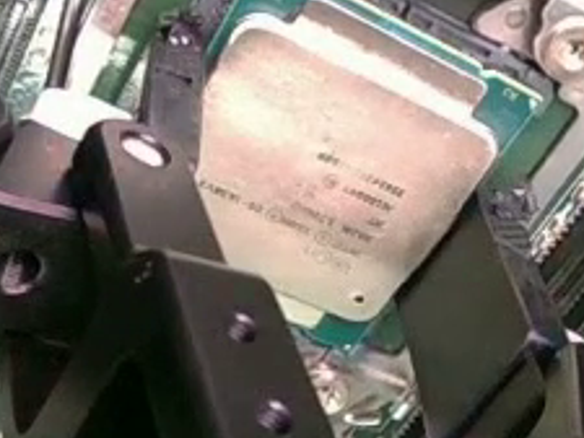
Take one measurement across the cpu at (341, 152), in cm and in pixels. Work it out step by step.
Actual size ≈ 4.1 cm
Edge pixels: (208, 81), (457, 214)
Size in pixels = √((457 − 208)² + (214 − 81)²) = 282 px
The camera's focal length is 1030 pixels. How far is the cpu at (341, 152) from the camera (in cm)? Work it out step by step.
Distance = focal length × actual size ÷ size in pixels = 1030 × 4.1 ÷ 282 = 15.0 cm
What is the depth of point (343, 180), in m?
0.147
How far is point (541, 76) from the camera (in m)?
0.145
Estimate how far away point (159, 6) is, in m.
0.142
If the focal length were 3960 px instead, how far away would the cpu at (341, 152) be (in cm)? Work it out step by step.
Distance = focal length × actual size ÷ size in pixels = 3960 × 4.1 ÷ 282 = 57.6 cm
